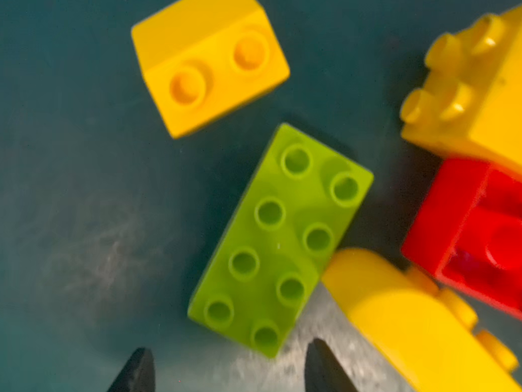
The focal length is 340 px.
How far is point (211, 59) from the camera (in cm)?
8.2
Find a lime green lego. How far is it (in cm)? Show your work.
Pixel: (308, 188)
Endpoints: (227, 336), (329, 147)
Size in pixels = sqrt((329 - 227)^2 + (336 - 147)^2) = 215 px
Physical size ≈ 6.2 cm
Distance = focal length * physical size / size in pixels = 340 * 6.2 / 215 = 9.8 cm
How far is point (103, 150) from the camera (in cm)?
11.0
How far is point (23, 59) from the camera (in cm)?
10.8
